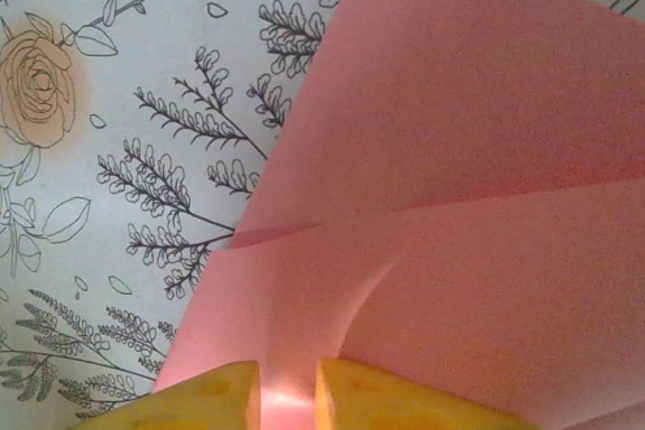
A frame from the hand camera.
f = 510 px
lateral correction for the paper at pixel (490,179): right
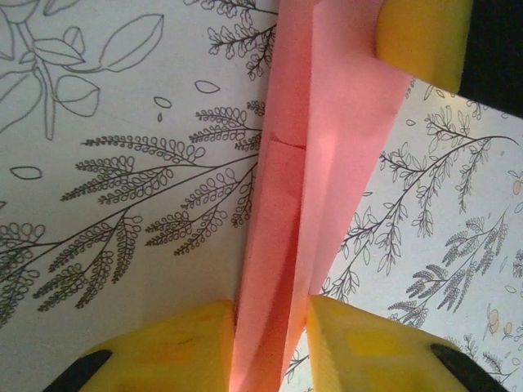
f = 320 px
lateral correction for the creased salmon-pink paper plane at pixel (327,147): right
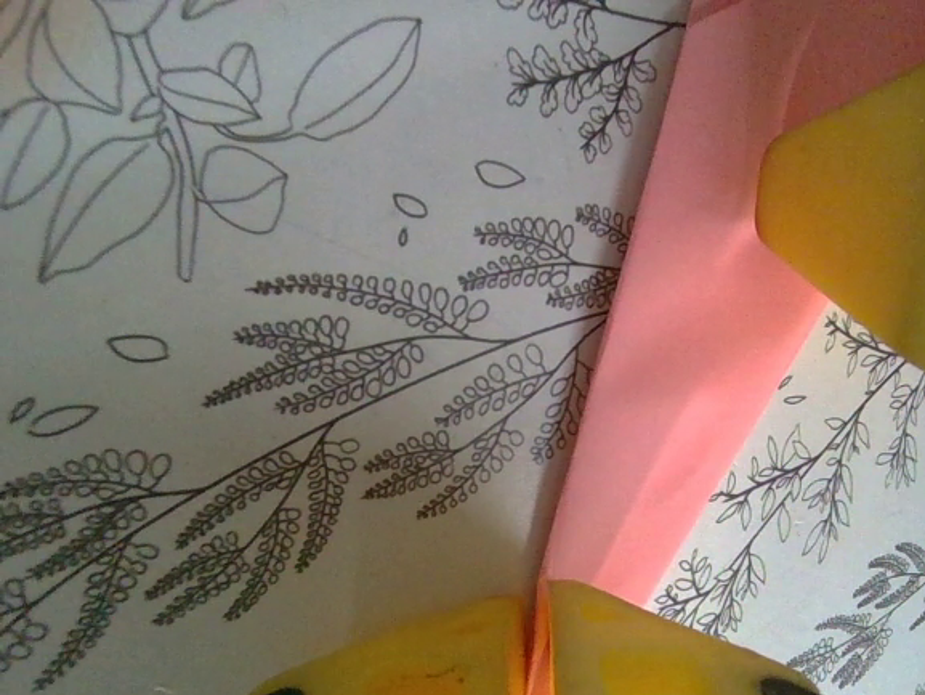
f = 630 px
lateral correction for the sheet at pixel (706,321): right
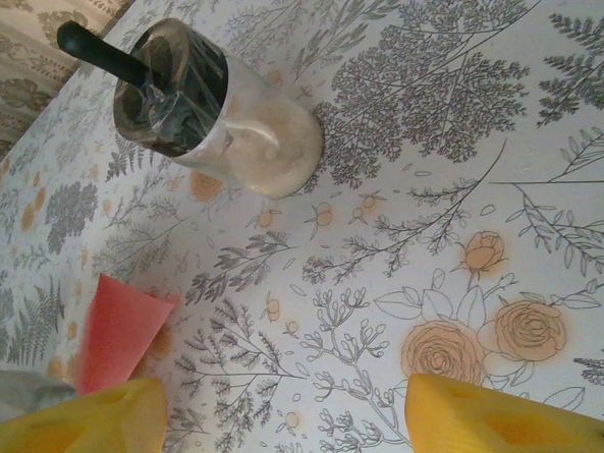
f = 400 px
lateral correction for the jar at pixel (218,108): left
